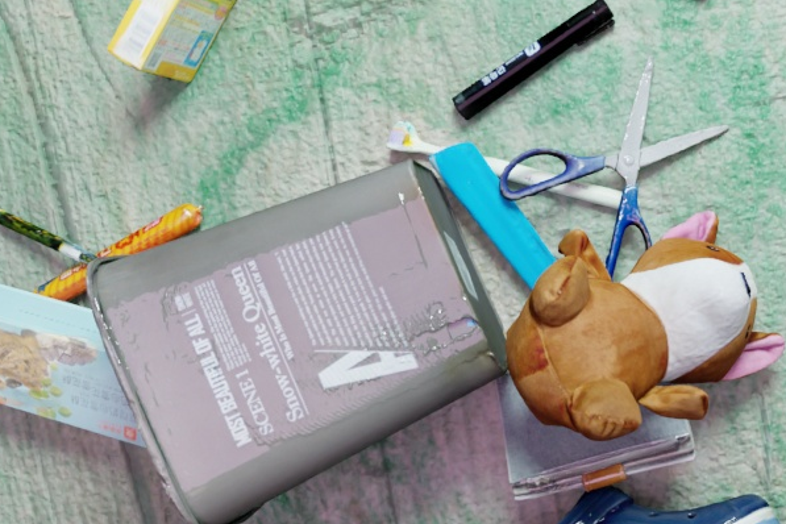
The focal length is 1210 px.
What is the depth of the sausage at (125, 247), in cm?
92.5
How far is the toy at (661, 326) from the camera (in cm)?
78.1
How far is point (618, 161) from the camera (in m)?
0.847
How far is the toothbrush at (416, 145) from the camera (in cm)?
87.6
